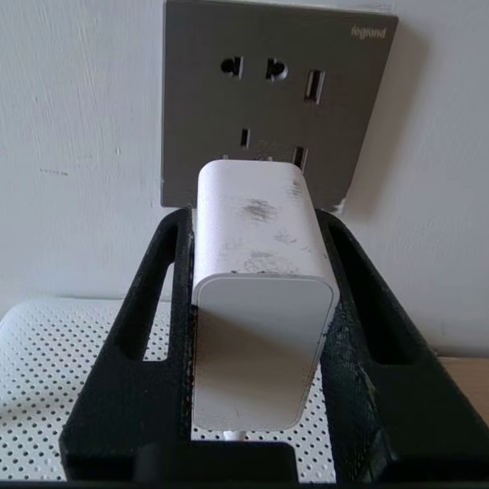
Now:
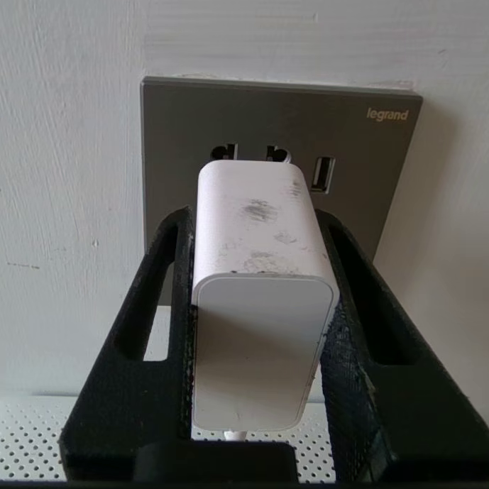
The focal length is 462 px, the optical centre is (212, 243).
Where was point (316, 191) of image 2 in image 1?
[308, 102]
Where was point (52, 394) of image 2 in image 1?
[75, 297]
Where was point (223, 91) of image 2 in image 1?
[232, 9]
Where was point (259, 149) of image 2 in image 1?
[261, 62]
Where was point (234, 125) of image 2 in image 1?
[241, 39]
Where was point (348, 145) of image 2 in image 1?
[335, 59]
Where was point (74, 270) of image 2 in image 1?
[98, 176]
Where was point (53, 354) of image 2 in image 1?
[76, 258]
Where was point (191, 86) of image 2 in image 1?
[206, 3]
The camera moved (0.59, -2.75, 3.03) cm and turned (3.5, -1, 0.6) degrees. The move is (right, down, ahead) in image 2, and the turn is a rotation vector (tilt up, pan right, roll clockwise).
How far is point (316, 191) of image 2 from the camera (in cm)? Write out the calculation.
In image 1: (308, 102)
Lens distortion: small
Corrected for the turn = (308, 102) rotated by (-3.5, 1, -0.6) degrees = (313, 131)
Parallax in y = 131 - 191 = -60 px
Pixels from centre = 131 - 243 = -112 px
Depth = (focal length * move down - pixels from centre * move ahead) / parallax = (462 * (-2.75) - (-112) * 3.03) / (-60) = (-1270.5 - (-339.36)) / (-60) = -931.14 / (-60) = 15.5 cm
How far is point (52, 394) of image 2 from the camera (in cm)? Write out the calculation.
In image 1: (75, 297)
Lens distortion: small
Corrected for the turn = (75, 297) rotated by (-3.5, 1, -0.6) degrees = (83, 327)
Parallax in y = 327 - 394 = -67 px
Pixels from centre = 327 - 243 = 84 px
Depth = (focal length * move down - pixels from centre * move ahead) / parallax = (462 * (-2.75) - 84 * 3.03) / (-67) = (-1270.5 - 254.52) / (-67) = -1525.02 / (-67) = 22.8 cm
